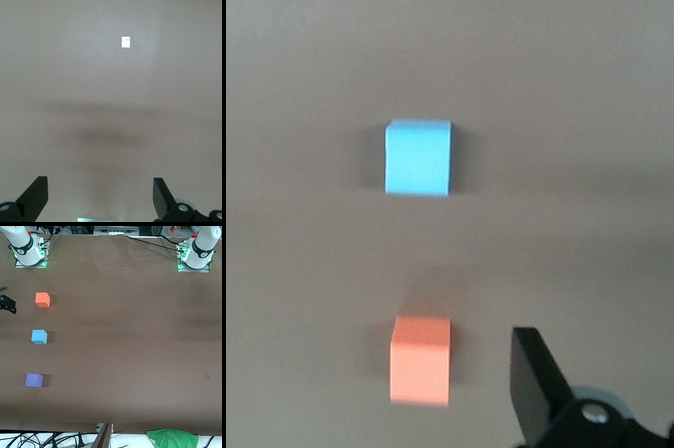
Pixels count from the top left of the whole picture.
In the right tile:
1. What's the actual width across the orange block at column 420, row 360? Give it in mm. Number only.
61
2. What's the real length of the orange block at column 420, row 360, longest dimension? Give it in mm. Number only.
87
